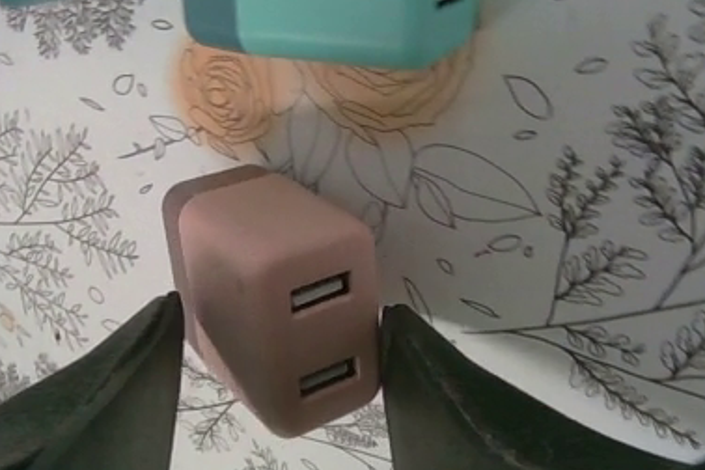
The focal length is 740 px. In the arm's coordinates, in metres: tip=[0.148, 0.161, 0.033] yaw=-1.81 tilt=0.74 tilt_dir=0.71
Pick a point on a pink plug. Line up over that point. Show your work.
Pink plug: pixel (262, 291)
Spot straight below the gripper: (280, 317)
Gap right in the picture ~ 0.011 m, after correcting for the viewing angle (in raw pixels, the point is left of the landing spot)
Gap up in the picture ~ 0.019 m
Picture right, in the arm's axes = (cos(yaw), sin(yaw)) = (cos(-1.81), sin(-1.81)) = (-0.237, -0.972)
Picture up, in the arm's axes = (-sin(yaw), cos(yaw)) = (0.972, -0.237)
Move = gap right * picture right + gap up * picture up = 0.011 * (-0.237, -0.972) + 0.019 * (0.972, -0.237) = (0.016, -0.015) m
Goal = tip + move = (0.148, 0.161) + (0.016, -0.015) = (0.164, 0.146) m
Distance to move = sqrt(0.016**2 + (-0.015)**2) = 0.022 m
Lined up before moving (within 0.02 m)? 0.022 >= 0.02, so no
